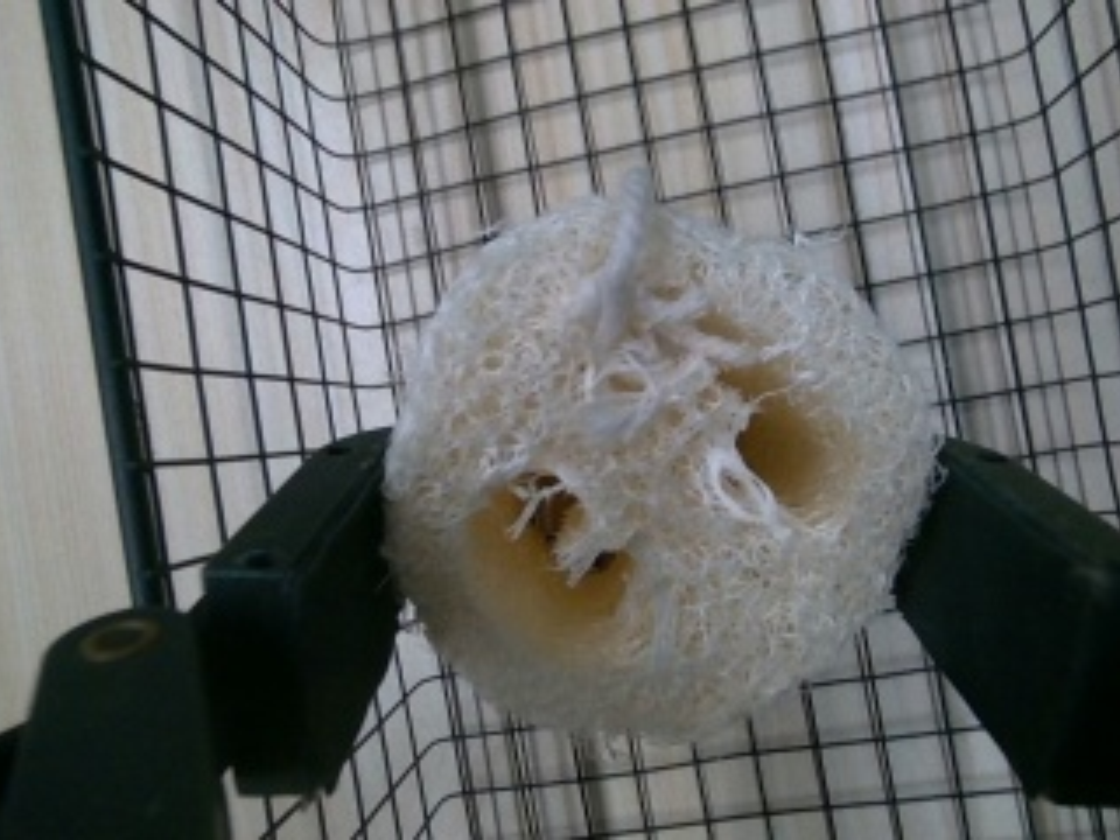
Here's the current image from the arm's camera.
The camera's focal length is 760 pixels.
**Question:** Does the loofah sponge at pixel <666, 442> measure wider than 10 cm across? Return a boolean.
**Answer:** false

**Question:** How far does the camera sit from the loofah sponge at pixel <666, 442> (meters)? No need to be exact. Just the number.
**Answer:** 0.08

